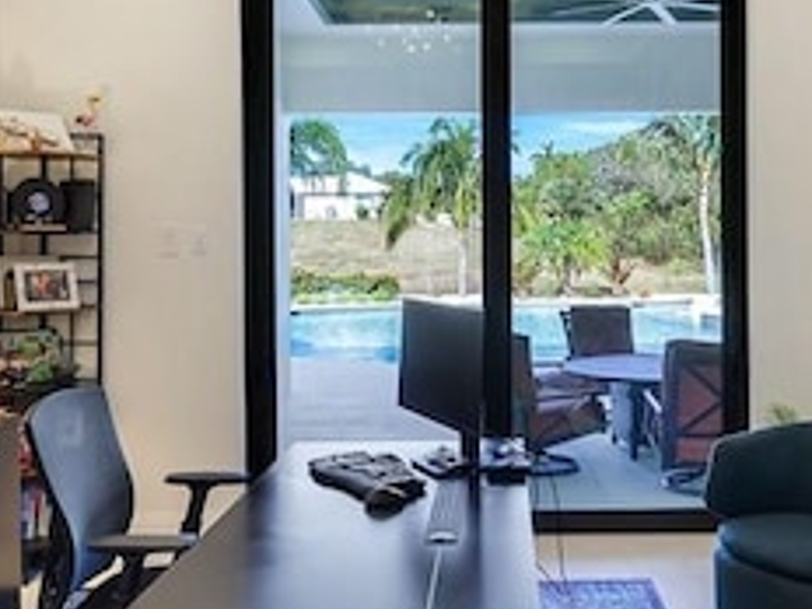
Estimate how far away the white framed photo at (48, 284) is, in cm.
416.0
